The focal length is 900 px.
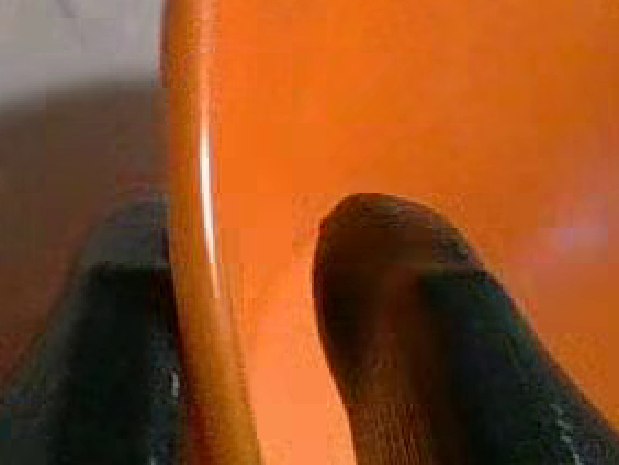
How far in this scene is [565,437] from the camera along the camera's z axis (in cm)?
6.9

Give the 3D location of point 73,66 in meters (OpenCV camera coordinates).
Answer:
(-0.046, -0.032, 0.166)

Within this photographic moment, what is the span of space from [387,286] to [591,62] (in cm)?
12.2

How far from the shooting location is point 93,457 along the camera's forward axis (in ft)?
0.201

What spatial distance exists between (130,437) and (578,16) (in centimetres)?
14.4

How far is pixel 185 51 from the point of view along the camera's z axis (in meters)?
0.083

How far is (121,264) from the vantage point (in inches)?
3.03

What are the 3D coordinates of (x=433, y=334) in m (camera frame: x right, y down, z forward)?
(0.010, 0.008, 0.075)

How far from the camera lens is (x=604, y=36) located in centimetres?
18.4

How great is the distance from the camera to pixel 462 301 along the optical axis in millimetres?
77

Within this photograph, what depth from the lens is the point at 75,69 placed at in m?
0.166

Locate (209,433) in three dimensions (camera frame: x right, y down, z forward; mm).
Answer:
(-8, 16, 71)

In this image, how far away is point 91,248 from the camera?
0.261ft

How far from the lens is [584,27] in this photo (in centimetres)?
18.1
